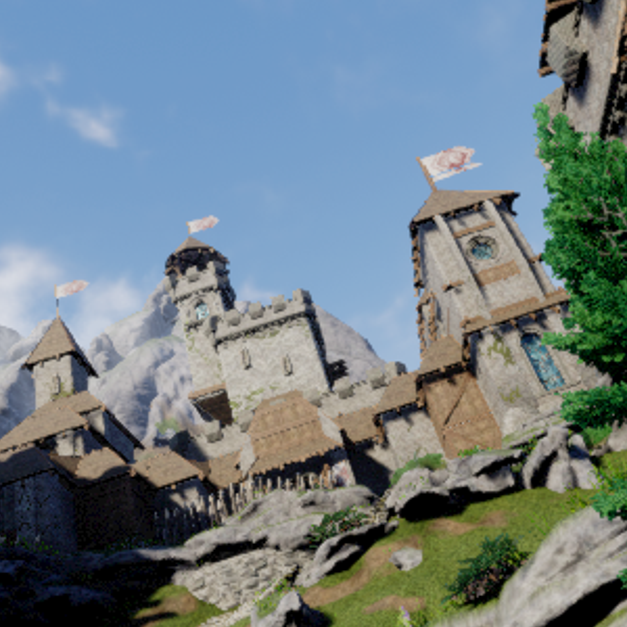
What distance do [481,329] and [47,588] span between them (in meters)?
24.1

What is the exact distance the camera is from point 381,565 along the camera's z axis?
72.3 feet

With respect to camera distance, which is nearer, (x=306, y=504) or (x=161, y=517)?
(x=306, y=504)

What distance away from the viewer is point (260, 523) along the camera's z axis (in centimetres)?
3114

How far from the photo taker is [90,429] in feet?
150

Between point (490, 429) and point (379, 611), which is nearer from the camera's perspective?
point (379, 611)

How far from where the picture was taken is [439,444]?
4011cm

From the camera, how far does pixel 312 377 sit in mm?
67850

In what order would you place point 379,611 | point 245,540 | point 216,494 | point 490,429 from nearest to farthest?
point 379,611 < point 245,540 < point 490,429 < point 216,494

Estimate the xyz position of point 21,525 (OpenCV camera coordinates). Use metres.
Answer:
(-14.32, 10.73, 35.45)

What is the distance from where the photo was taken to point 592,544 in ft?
36.8

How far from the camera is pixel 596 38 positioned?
20.6 m

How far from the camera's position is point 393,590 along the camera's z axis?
19.9 metres

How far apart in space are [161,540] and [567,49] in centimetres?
2798

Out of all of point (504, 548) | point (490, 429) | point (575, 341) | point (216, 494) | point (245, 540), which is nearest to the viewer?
point (575, 341)

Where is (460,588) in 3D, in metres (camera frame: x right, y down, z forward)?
(3.08, 5.65, 13.25)

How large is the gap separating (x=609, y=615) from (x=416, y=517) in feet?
44.6

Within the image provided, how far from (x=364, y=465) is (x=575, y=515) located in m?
32.3

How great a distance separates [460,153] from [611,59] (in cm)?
2981

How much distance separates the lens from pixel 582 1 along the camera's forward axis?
20.7 metres

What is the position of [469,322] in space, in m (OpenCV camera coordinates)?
(9.16, 0.57, 37.66)

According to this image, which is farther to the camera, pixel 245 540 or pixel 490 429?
pixel 490 429

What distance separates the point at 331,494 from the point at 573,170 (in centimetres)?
2622
